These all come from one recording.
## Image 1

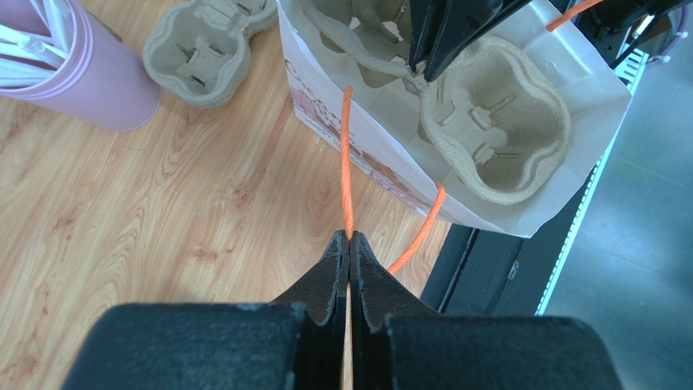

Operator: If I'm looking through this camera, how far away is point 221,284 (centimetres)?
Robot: 46.0
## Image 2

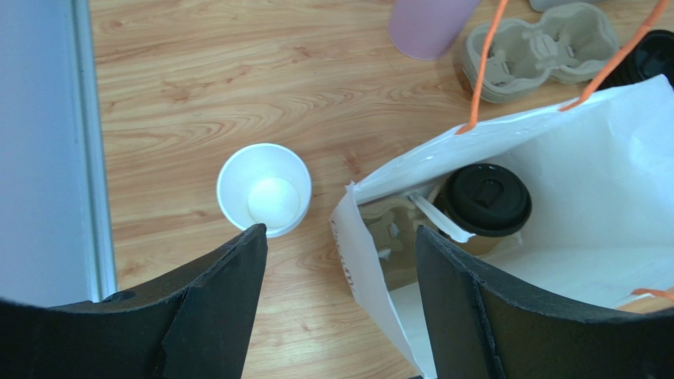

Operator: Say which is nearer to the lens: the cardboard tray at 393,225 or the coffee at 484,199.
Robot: coffee
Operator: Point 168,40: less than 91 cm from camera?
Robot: Yes
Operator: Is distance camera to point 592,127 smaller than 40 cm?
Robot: Yes
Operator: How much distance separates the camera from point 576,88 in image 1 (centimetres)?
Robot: 24.6
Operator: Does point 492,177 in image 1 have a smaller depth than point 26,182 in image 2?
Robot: Yes
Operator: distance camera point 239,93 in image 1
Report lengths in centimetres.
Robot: 46.5
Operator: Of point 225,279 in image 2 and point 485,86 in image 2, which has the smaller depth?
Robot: point 225,279 in image 2
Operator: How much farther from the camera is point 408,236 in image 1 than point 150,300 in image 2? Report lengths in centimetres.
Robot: 40.8
